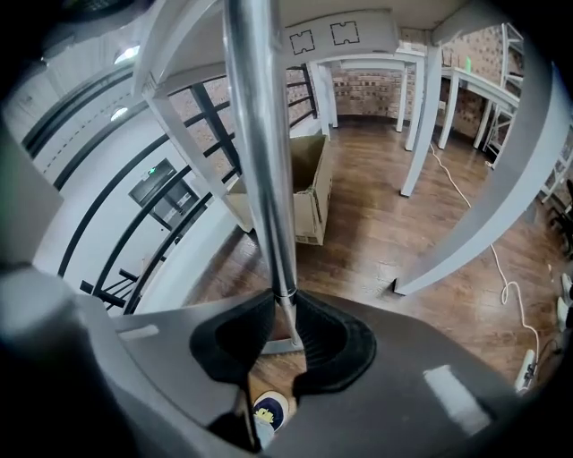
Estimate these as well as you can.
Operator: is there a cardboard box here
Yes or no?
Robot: yes
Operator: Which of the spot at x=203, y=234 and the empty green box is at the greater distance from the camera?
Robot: I can't answer that: there isn't an empty green box in the photo.
